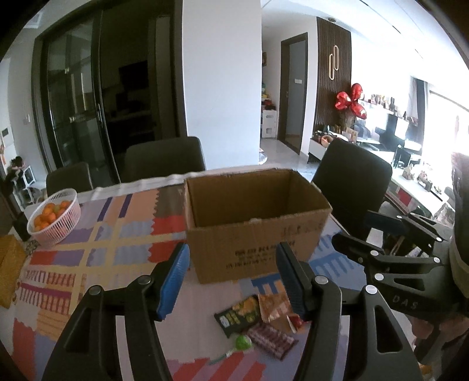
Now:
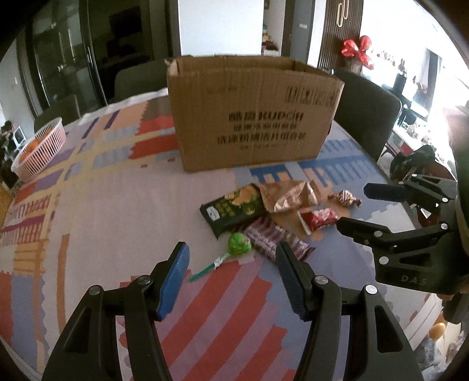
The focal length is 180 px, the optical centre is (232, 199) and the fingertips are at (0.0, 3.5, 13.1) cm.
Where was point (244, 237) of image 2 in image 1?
[247, 336]
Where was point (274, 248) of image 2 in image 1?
[268, 344]
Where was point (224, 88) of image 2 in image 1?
[232, 237]
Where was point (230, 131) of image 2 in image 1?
[236, 261]
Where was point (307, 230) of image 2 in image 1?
[293, 329]
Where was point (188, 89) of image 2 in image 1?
[204, 238]
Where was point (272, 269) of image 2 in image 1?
[266, 356]
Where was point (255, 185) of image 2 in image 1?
[255, 297]
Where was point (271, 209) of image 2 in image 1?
[266, 319]
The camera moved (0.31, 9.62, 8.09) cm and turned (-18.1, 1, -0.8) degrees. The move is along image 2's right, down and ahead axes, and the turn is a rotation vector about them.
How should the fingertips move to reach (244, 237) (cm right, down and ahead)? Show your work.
Same point in image 1: (247, 336)
Lens distortion: too large to triangulate
Estimated depth ≈ 18.8 cm
Right of the camera = (x - centre x) × depth / focal length = (244 - 232) × 18.8 / 180 = 1.3 cm
Down from the camera = (y - centre y) × depth / focal length = (237 - 199) × 18.8 / 180 = 4.0 cm
From the fingertips = (right, down, depth) - fingertips = (1.3, 4.0, 18.8) - (0.0, 3.5, 13.1) = (1.3, 0.5, 5.7) cm
Between the fingers? no
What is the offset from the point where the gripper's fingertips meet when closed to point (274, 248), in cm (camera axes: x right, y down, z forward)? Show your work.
Same point in image 1: (268, 344)
Lens distortion: too large to triangulate
Estimated depth ≈ 19.3 cm
Right of the camera ≈ 4.8 cm
Down from the camera ≈ 5.6 cm
From the fingertips = (right, down, depth) - fingertips = (4.8, 5.6, 19.3) - (0.0, 3.5, 13.1) = (4.8, 2.1, 6.2) cm
Between the fingers? no
